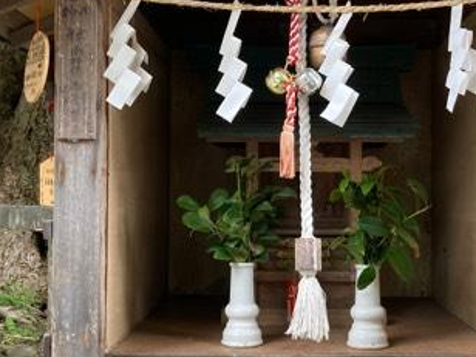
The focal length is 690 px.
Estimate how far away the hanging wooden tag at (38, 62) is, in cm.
306.6
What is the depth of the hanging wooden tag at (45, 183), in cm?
330.3
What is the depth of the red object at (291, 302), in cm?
393.2
